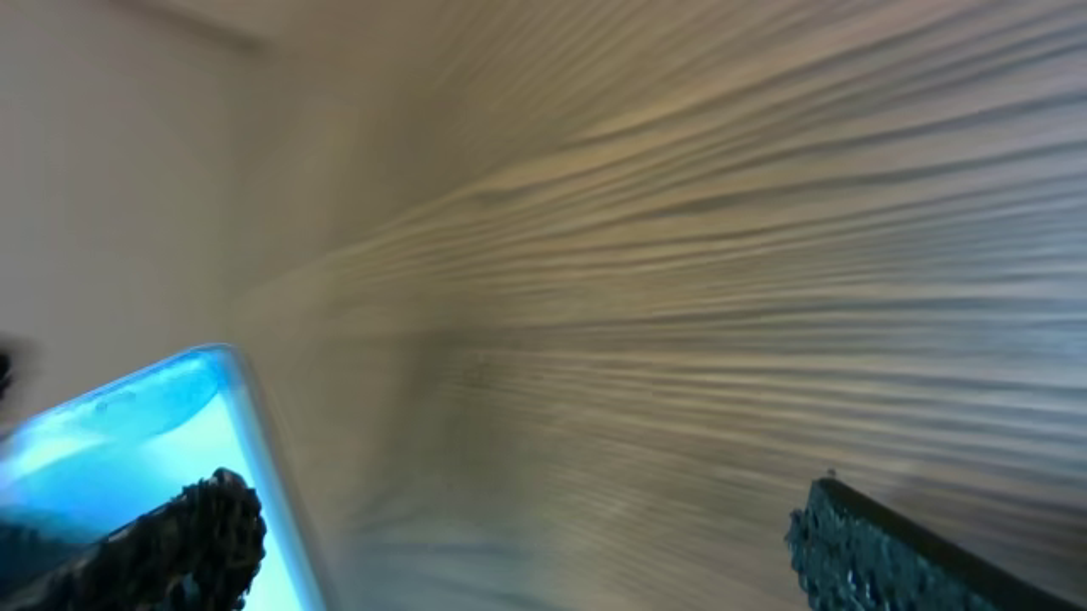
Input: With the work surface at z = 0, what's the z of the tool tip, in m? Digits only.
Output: 0.077
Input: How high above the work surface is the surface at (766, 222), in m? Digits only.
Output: 0.000
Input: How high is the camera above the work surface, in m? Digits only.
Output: 0.138
